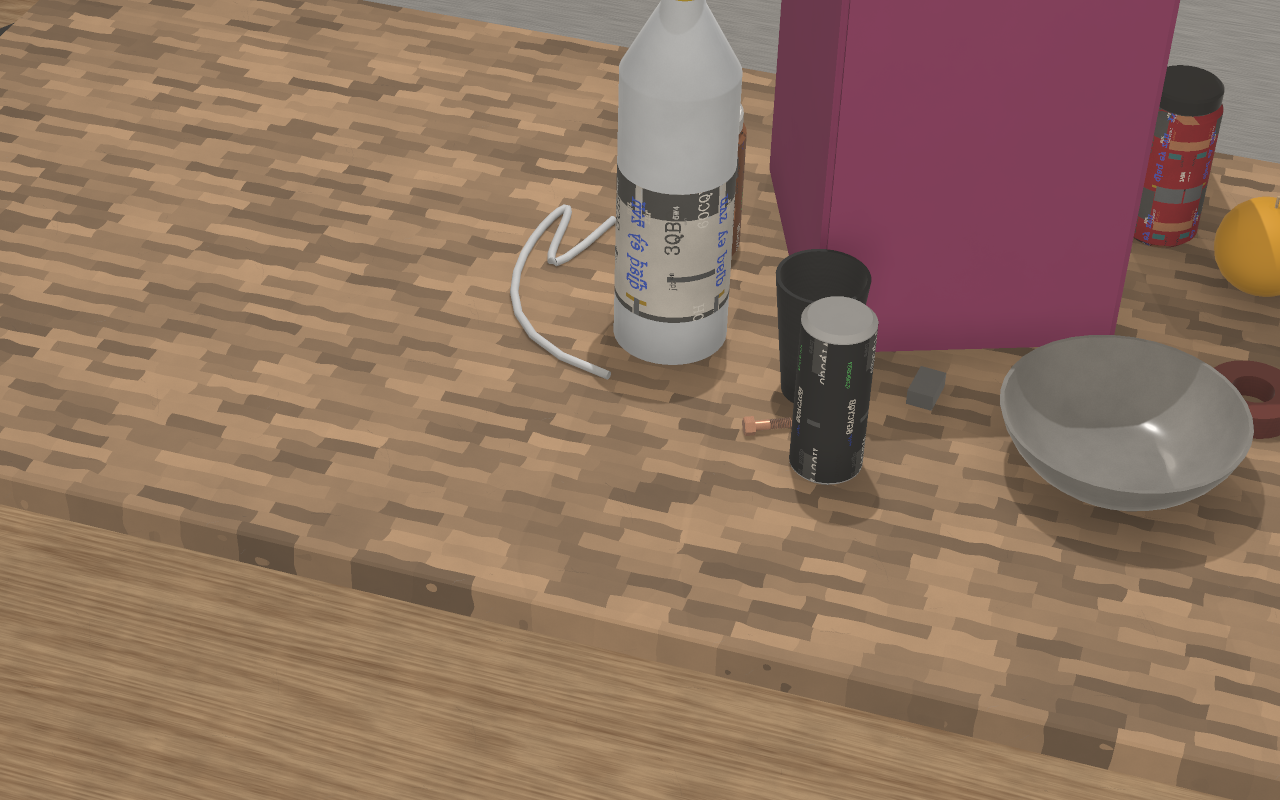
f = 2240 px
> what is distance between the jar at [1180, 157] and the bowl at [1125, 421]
0.25 meters
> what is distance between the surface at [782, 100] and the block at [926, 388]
0.30 meters
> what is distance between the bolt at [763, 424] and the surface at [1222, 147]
0.85 meters
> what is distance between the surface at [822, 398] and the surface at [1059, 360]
0.21 meters
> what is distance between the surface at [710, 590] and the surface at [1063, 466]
0.29 meters
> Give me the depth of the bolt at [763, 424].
1.64 meters
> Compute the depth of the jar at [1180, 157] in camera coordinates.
1.78 meters
